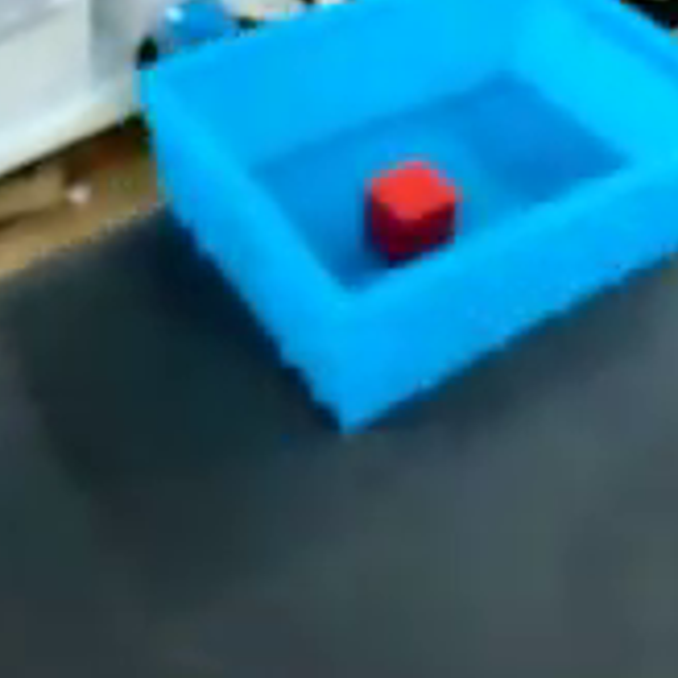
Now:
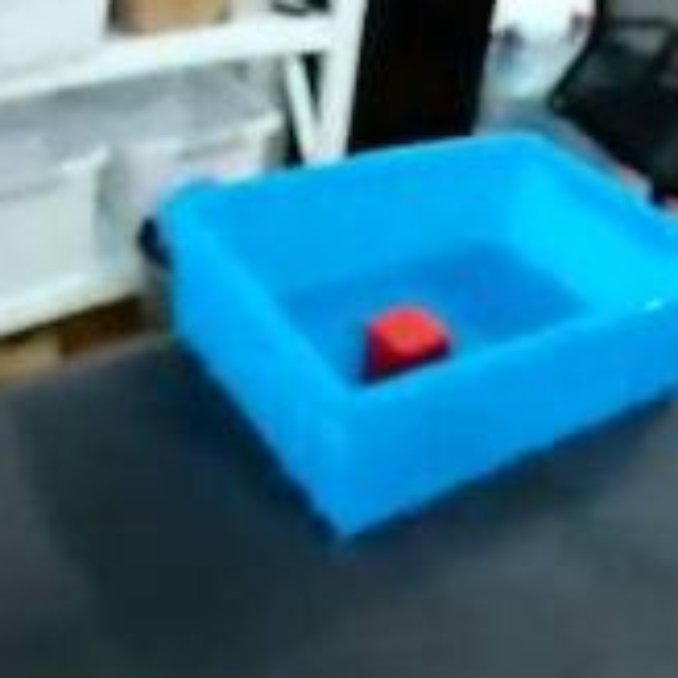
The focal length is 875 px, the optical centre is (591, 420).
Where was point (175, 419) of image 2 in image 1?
[171, 303]
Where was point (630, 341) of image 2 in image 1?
[651, 200]
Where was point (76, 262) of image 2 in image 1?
[76, 88]
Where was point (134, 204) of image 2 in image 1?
[132, 23]
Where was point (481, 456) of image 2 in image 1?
[494, 333]
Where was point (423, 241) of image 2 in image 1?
[427, 81]
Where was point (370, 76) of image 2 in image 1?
out of view
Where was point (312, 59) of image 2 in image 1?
out of view
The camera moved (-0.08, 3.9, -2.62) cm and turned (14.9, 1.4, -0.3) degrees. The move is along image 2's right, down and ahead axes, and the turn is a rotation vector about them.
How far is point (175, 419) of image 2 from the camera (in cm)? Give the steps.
Match in image 1: (171, 303)
Lens distortion: too large to triangulate
Depth by eye ≈ 34.8 cm
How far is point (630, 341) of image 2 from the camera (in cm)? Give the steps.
Match in image 1: (651, 200)
Lens distortion: small
Corrected for the turn = (651, 200) rotated by (-14.9, -1.4, 0.3) degrees = (628, 432)
Disparity in y = 432 - 341 = 91 px
Pixels from centre = 432 - 420 = 12 px
Depth = (focal length × move down - pixels from centre × move ahead) / disparity = (875 × 3.9 - 12 × (-2.62)) / 91 = (3412.5 - (-31.44)) / 91 = 3443.94 / 91 = 37.8 cm
